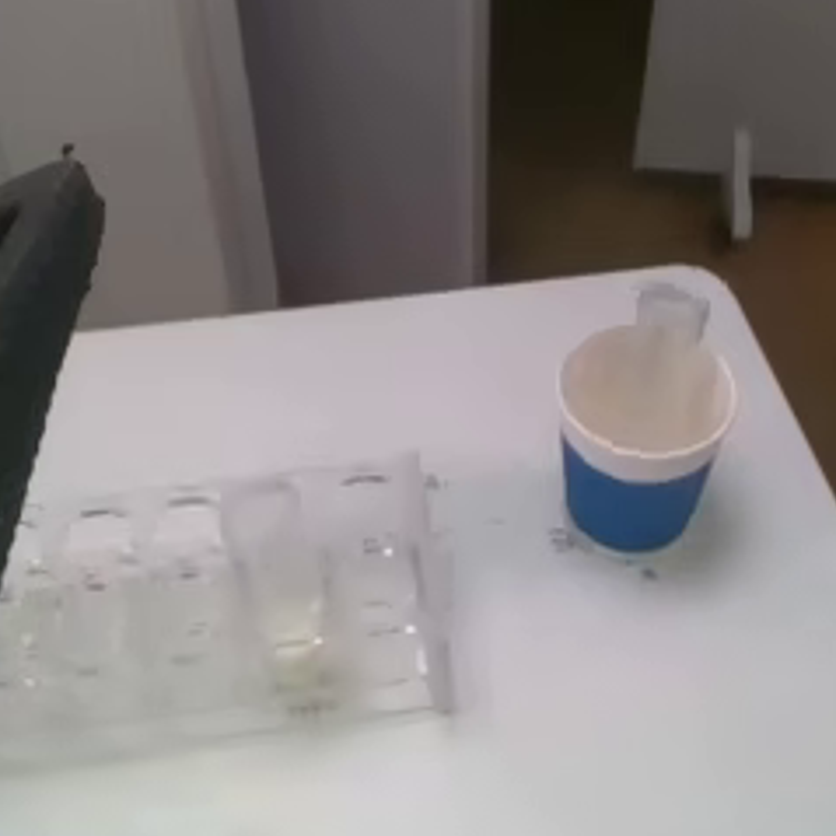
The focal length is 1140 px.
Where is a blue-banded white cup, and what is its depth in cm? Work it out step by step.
Pixel: (648, 393)
Edge pixels: (648, 327), (648, 550)
Apparent size = 550 - 327 = 223 px
Real size ≈ 10.1 cm
Distance = focal length * real size / apparent size = 1140 * 10.1 / 223 = 51.6 cm
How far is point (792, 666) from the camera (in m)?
0.48
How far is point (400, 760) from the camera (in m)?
0.45
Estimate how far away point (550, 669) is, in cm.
48.2
